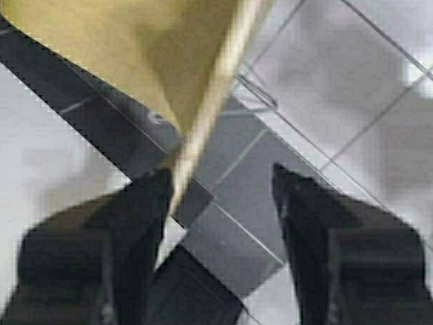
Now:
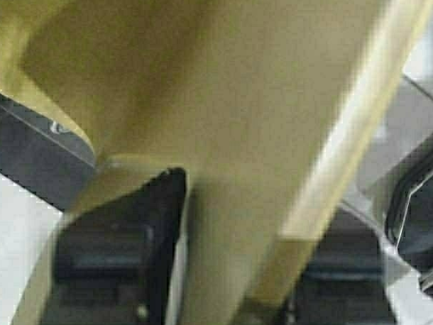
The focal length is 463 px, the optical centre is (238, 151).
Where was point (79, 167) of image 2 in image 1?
[153, 146]
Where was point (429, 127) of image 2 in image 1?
out of view
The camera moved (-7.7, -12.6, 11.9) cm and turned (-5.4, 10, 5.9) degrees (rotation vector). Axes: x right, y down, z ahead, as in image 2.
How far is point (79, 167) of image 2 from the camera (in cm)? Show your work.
Match in image 1: (153, 146)
Lens distortion: small
Corrected for the turn = (153, 146) rotated by (5.4, -10, -5.9) degrees = (63, 114)
Disparity in y = 114 − 167 = -53 px
Pixels from centre = 114 − 151 = -37 px
Depth = (focal length × move down − pixels from centre × move ahead) / disparity = (463 × (-12.6) − (-37) × 11.9) / (-53) = (-5833.8 − (-440.3)) / (-53) = -5393.5 / (-53) = 101.8 cm
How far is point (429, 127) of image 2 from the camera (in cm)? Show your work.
Match in image 1: out of view, so can't triangulate
Depth ≈ 84.1 cm
